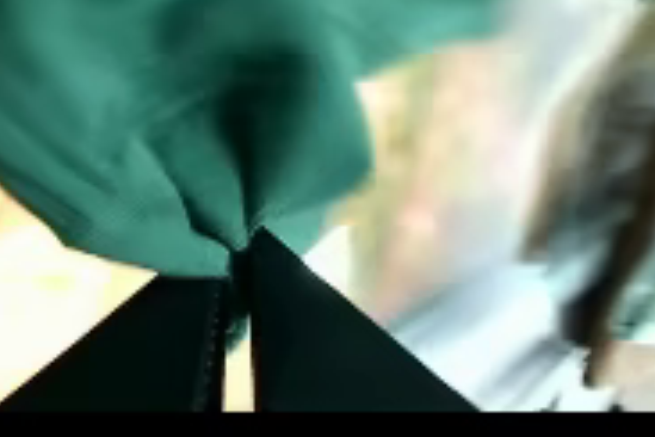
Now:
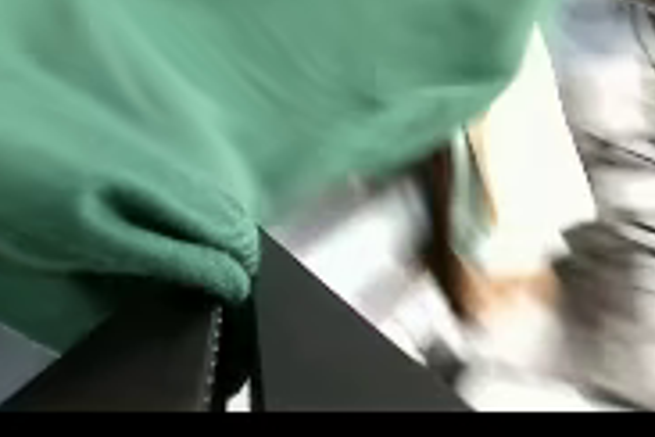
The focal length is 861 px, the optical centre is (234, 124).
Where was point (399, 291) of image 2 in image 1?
[550, 375]
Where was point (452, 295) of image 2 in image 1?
[597, 378]
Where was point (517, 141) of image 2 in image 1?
out of view
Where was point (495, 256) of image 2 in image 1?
out of view
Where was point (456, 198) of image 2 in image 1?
[652, 284]
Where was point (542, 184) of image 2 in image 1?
out of view
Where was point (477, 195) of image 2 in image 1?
out of view
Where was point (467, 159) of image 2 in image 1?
out of view
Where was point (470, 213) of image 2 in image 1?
out of view
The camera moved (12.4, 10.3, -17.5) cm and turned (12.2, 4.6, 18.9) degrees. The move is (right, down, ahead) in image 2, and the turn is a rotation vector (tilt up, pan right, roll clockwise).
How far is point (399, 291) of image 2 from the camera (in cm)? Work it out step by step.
In image 1: (550, 375)
Lens distortion: small
Without the rotation = (550, 375) rotated by (-12.2, -4.6, -18.9) degrees = (592, 461)
Shift in x = 592 − 399 = 193 px
Pixels from centre = 592 − 234 = 358 px
Depth = (focal length × move right − pixels from centre × move ahead) ÷ shift = (861 × 12.4 − 358 × (-17.5)) ÷ 193 = (10676.4 − (-6265)) ÷ 193 = 16941.4 ÷ 193 = 87.8 cm
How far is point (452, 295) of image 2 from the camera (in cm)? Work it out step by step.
In image 1: (597, 378)
Lens distortion: small
Without the rotation = (597, 378) rotated by (-12.2, -4.6, -18.9) degrees = (637, 446)
Shift in x = 637 − 452 = 185 px
Pixels from centre = 637 − 234 = 403 px
Depth = (focal length × move right − pixels from centre × move ahead) ÷ shift = (861 × 12.4 − 403 × (-17.5)) ÷ 185 = (10676.4 − (-7052.5)) ÷ 185 = 17728.9 ÷ 185 = 95.8 cm
